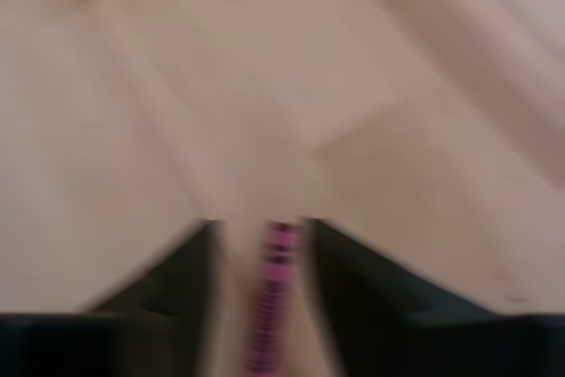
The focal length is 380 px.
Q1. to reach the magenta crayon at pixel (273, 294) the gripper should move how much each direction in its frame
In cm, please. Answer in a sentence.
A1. The end effector reaches the magenta crayon at pixel (273, 294) with its fingertips after moving 0.4 centimeters right, 2.9 centimeters down and 0.9 centimeters forward.

